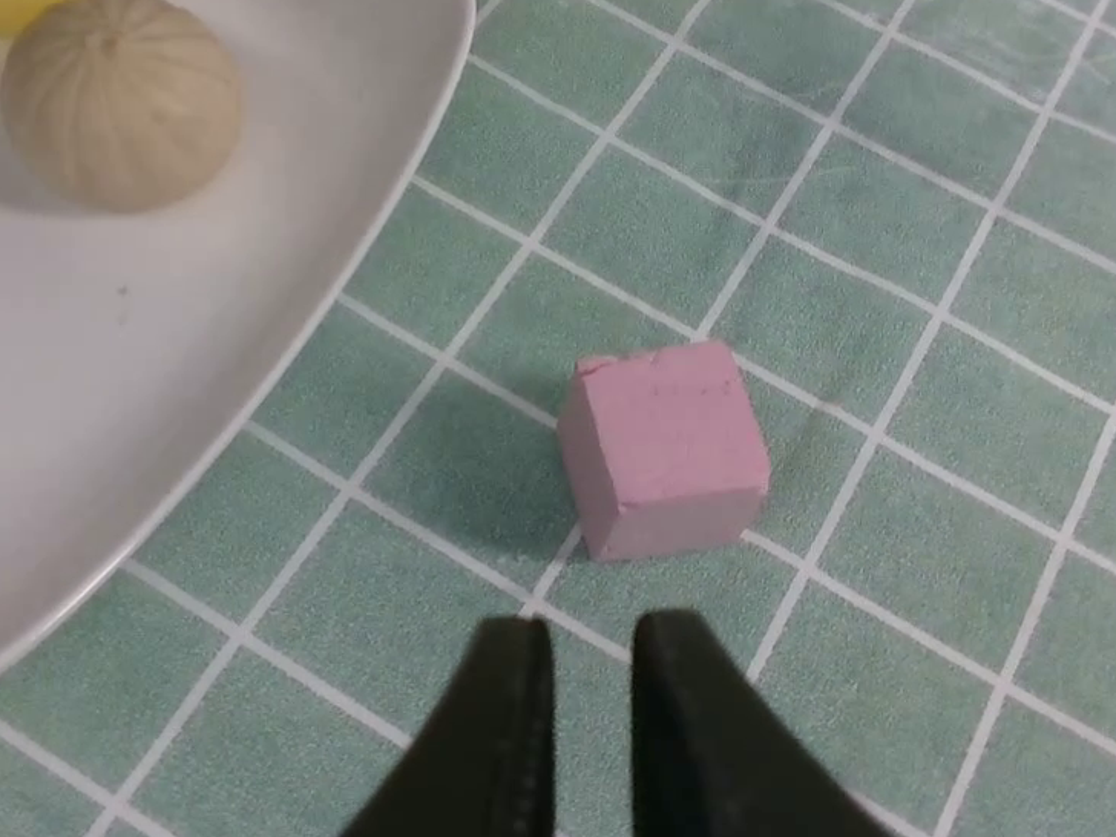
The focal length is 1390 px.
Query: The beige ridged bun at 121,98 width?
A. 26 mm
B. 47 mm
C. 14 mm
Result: B. 47 mm
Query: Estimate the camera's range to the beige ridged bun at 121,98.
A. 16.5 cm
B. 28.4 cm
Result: B. 28.4 cm
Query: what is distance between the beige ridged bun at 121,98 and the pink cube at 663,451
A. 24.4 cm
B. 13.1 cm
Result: B. 13.1 cm
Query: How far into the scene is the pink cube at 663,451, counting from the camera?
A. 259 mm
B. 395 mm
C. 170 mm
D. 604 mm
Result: A. 259 mm
